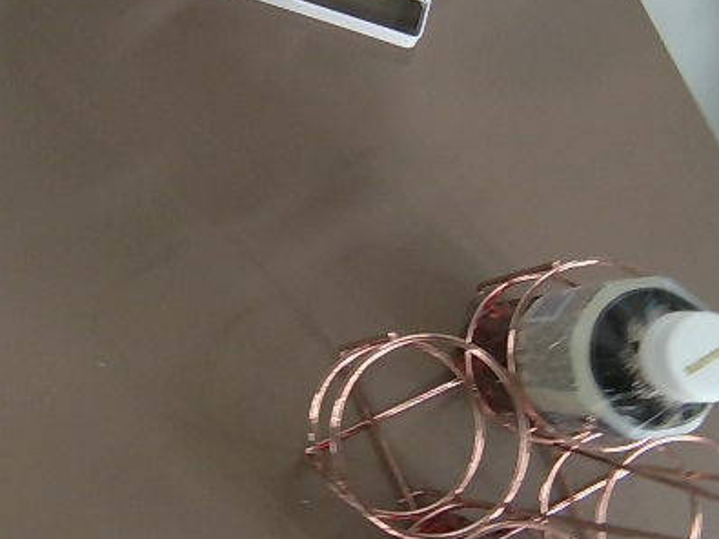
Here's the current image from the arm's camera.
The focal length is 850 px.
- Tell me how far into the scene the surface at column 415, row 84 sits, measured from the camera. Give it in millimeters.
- 503 millimeters
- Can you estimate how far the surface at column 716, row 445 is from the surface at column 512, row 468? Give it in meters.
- 0.124 meters
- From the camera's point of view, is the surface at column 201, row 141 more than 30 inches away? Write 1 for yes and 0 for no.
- 0
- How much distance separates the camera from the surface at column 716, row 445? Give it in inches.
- 19.8 inches
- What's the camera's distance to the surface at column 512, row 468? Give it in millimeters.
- 484 millimeters
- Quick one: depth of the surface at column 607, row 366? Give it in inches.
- 14.0 inches
